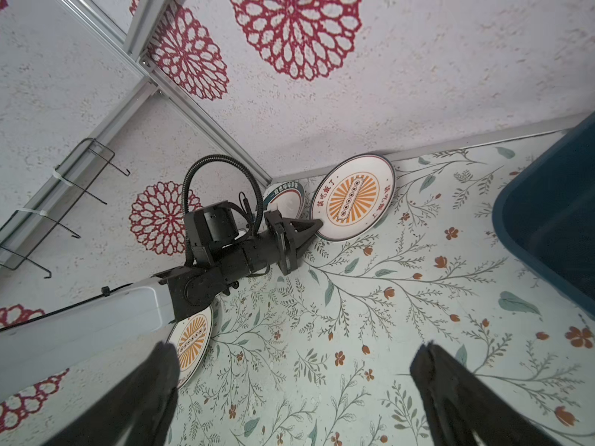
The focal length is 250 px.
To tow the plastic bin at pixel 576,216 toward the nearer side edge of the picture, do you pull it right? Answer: yes
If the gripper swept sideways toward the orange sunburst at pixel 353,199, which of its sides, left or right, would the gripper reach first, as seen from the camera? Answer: left
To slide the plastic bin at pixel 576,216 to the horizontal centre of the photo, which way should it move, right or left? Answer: left
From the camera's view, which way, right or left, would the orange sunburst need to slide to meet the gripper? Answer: left
